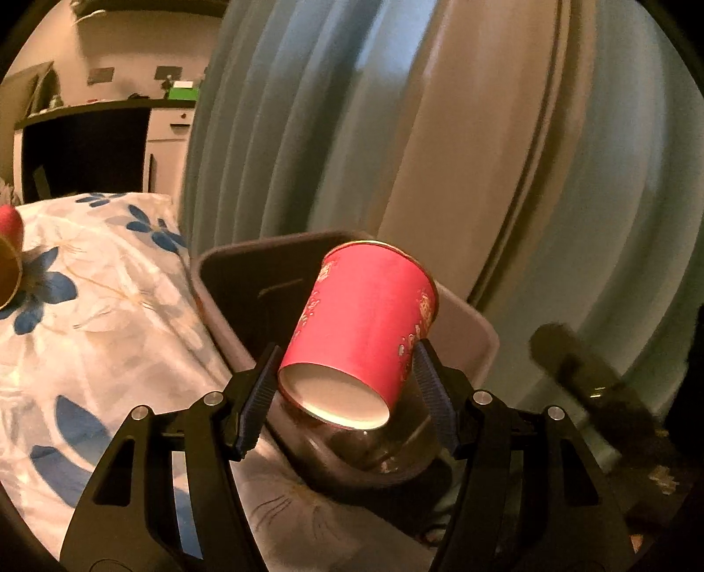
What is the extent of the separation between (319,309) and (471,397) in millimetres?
74

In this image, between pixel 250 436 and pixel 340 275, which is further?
pixel 340 275

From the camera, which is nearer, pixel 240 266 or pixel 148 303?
pixel 148 303

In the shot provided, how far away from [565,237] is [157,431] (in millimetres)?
455

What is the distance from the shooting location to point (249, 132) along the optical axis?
0.582 m

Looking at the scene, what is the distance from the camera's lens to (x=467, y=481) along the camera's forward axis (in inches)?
1.79

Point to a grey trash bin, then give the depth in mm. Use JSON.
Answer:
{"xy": [475, 334], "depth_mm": 263}

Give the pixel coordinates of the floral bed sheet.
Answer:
(101, 317)

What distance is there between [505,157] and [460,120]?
0.093m

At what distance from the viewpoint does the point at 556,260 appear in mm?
307

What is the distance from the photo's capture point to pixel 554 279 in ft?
1.021

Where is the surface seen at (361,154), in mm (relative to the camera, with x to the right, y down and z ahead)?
(25, -238, 465)

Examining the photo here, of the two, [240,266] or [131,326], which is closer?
[131,326]

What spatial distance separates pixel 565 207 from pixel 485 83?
208mm

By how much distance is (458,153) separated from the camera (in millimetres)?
319

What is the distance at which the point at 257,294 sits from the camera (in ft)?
0.905

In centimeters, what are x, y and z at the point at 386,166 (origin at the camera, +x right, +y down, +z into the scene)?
(6.7, -20.2, 44.2)

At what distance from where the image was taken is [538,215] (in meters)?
0.316

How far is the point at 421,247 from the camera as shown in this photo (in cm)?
39.2

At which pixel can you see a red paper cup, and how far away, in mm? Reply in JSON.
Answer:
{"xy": [364, 325], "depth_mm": 110}
